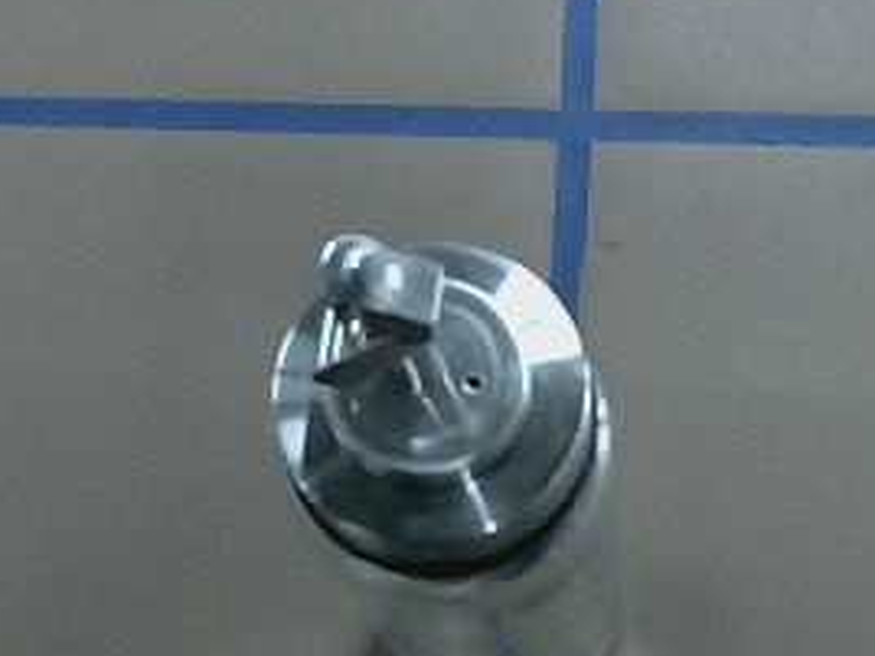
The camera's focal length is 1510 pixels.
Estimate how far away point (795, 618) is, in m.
0.38
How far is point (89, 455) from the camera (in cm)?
41.4
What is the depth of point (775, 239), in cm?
42.2
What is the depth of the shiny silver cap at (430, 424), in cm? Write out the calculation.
Actual size ≈ 5.3 cm
Opposite edges: (417, 574), (447, 246)
Apparent size = √((447 - 417)² + (574 - 246)²) = 329 px
Depth = focal length × actual size / apparent size = 1510 × 5.3 / 329 = 24.3 cm
